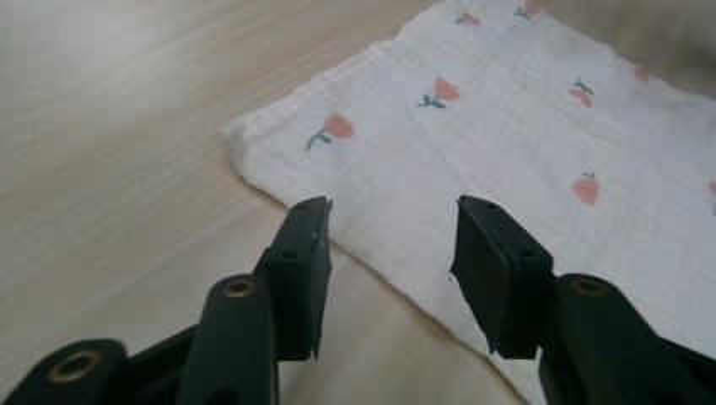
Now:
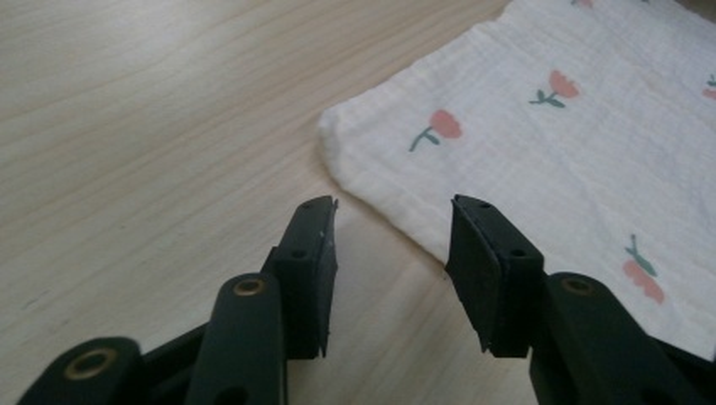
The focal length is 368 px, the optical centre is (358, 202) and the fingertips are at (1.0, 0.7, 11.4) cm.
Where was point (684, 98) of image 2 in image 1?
[550, 97]
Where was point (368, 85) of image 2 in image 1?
[275, 97]
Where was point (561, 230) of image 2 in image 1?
[433, 206]
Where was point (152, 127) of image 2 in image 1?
[83, 140]
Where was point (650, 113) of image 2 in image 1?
[522, 110]
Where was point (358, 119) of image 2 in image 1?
[263, 126]
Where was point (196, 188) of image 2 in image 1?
[121, 188]
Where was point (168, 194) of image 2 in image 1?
[96, 195]
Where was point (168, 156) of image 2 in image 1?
[96, 163]
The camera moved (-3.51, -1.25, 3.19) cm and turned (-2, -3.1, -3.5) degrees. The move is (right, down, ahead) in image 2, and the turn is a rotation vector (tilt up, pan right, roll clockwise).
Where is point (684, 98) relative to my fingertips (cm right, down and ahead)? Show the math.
Match in image 1: (550, 97)
Lens distortion: small
Without the rotation = (550, 97) rotated by (2, 3.1, 3.5) degrees = (585, 93)
Shift in x = 585 - 684 = -99 px
Pixels from centre = 585 - 358 = 227 px
Depth = (focal length · move right - pixels from centre · move ahead) / shift = (368 · (-3.51) - 227 · 3.19) / (-99) = (-1291.68 - 724.13) / (-99) = -2015.81 / (-99) = 20.4 cm
Right of the camera ≈ 18.3 cm
Down from the camera ≈ -5.8 cm
From the fingertips = (right, down, depth) - fingertips = (18.3, -5.8, 20.4) - (1.0, 0.7, 11.4) = (17.3, -6.5, 9.0) cm
Between the fingers? no
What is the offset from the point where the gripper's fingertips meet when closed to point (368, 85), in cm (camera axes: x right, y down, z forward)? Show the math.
Match in image 1: (275, 97)
Lens distortion: small
Without the rotation = (275, 97) rotated by (2, 3.1, 3.5) degrees = (302, 80)
Shift in x = 302 - 368 = -66 px
Pixels from centre = 302 - 358 = -56 px
Depth = (focal length · move right - pixels from centre · move ahead) / shift = (368 · (-3.51) - (-56) · 3.19) / (-66) = (-1291.68 - (-178.64)) / (-66) = -1113.04 / (-66) = 16.9 cm
Right of the camera = (x - centre x) · depth / focal length = (368 - 358) · 16.9 / 368 = 0.5 cm
Down from the camera = (y - centre y) · depth / focal length = (85 - 202) · 16.9 / 368 = -5.4 cm
From the fingertips = (right, down, depth) - fingertips = (0.5, -5.4, 16.9) - (1.0, 0.7, 11.4) = (-0.5, -6.1, 5.5) cm
Between the fingers? no
